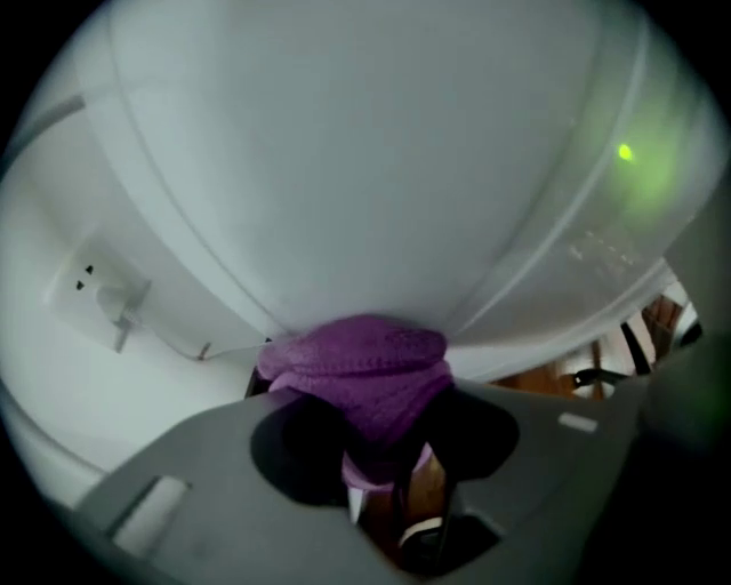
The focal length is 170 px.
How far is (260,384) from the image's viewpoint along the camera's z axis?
275mm

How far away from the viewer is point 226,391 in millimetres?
209

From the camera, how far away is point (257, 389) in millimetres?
266

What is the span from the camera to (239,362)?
0.797 feet

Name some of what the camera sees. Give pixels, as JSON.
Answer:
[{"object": "water dispenser", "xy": [344, 147]}, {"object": "bunched purple cloth", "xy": [360, 366]}, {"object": "green lamp", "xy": [624, 151]}]

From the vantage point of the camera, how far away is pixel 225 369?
21.1 centimetres

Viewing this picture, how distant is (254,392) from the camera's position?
0.259 m

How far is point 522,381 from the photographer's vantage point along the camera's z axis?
0.351m

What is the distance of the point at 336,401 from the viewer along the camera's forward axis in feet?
0.286
